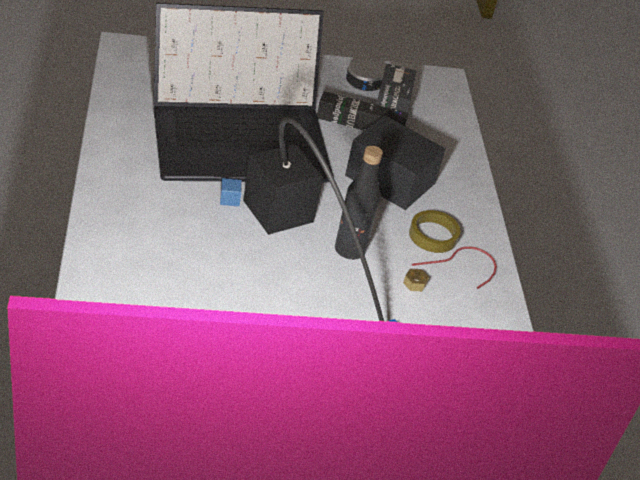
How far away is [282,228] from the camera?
2.013m

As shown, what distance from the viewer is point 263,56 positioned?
223.0 centimetres

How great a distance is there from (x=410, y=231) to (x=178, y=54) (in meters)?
0.596

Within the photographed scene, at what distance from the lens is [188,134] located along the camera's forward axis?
2.169 meters

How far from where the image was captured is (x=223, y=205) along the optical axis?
204.7 cm

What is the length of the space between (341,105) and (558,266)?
1.122 meters

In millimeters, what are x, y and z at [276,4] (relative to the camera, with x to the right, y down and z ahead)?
(-157, -852, 3926)

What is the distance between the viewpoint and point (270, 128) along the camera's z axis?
7.296 feet

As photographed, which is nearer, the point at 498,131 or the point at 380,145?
the point at 380,145

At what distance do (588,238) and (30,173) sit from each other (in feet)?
5.358

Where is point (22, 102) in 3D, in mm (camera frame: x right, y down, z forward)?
(-900, -416, 3282)

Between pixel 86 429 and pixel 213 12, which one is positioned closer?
pixel 86 429

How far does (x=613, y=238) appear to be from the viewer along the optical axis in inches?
127.85

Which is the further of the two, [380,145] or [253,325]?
[380,145]

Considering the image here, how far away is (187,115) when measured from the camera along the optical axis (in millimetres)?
2212

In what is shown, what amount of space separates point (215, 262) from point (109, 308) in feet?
1.958

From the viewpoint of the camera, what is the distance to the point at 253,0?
3.922 metres
